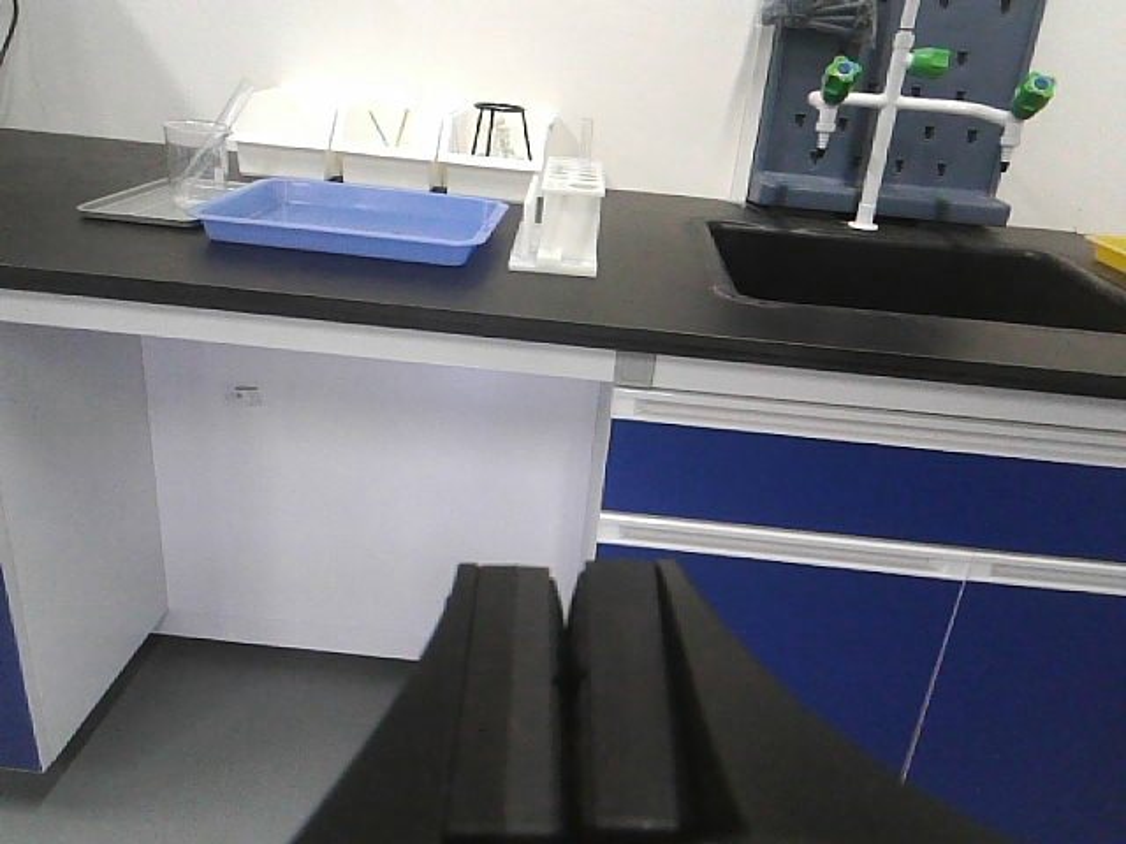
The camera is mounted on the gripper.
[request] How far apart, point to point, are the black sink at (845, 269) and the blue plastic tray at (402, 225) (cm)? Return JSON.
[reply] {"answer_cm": 66.2}
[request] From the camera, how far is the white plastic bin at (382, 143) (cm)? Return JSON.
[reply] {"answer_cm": 136.9}
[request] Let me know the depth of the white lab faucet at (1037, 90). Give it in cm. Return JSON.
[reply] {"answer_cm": 107.2}
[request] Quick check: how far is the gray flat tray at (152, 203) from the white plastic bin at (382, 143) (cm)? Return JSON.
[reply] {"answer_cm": 39.2}
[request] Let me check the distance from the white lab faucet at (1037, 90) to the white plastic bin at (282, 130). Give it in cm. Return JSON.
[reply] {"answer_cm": 111.3}
